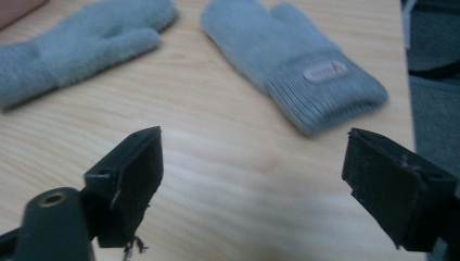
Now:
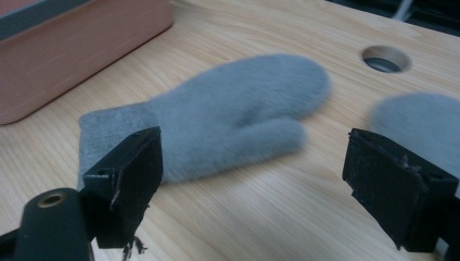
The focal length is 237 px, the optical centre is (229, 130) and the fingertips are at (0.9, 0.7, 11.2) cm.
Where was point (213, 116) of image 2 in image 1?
[83, 34]
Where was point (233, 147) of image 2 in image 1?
[102, 47]
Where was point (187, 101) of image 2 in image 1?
[62, 31]
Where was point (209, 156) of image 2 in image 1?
[84, 55]
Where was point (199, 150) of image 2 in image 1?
[75, 53]
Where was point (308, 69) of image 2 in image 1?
out of view
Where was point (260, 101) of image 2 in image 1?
[121, 21]
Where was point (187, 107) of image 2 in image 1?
[63, 34]
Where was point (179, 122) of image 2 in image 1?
[58, 43]
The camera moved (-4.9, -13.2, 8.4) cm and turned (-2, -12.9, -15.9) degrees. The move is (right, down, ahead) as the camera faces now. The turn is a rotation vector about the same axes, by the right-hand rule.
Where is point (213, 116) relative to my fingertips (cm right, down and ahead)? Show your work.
Same point in image 1: (83, 34)
Lens distortion: small
Without the rotation = (83, 34) rotated by (2, 12.9, 15.9) degrees = (176, 7)
Shift in y = 7 - 116 = -109 px
Pixels from centre = 7 - 130 = -123 px
Depth = (focal length * move down - pixels from centre * move ahead) / shift = (237 * (-13.2) - (-123) * 8.4) / (-109) = (-3128.4 - (-1033.2)) / (-109) = -2095.2 / (-109) = 19.2 cm
Right of the camera = (x - centre x) * depth / focal length = (213 - 229) * 19.2 / 237 = -1.3 cm
Down from the camera = (y - centre y) * depth / focal length = (116 - 130) * 19.2 / 237 = -1.1 cm
Offset = (right, down, depth) - fingertips = (-1.3, -1.1, 19.2) - (0.9, 0.7, 11.2) = (-2.2, -1.8, 8.0) cm
Between the fingers? no
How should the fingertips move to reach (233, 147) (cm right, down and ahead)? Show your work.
Same point in image 1: (102, 47)
Lens distortion: small
Without the rotation = (102, 47) rotated by (2, 12.9, 15.9) degrees = (188, 22)
Shift in y = 22 - 147 = -125 px
Pixels from centre = 22 - 130 = -108 px
Depth = (focal length * move down - pixels from centre * move ahead) / shift = (237 * (-13.2) - (-108) * 8.4) / (-125) = (-3128.4 - (-907.2)) / (-125) = -2221.2 / (-125) = 17.8 cm
Right of the camera = (x - centre x) * depth / focal length = (233 - 229) * 17.8 / 237 = 0.3 cm
Down from the camera = (y - centre y) * depth / focal length = (147 - 130) * 17.8 / 237 = 1.3 cm
Offset = (right, down, depth) - fingertips = (0.3, 1.3, 17.8) - (0.9, 0.7, 11.2) = (-0.6, 0.6, 6.6) cm
Between the fingers? no
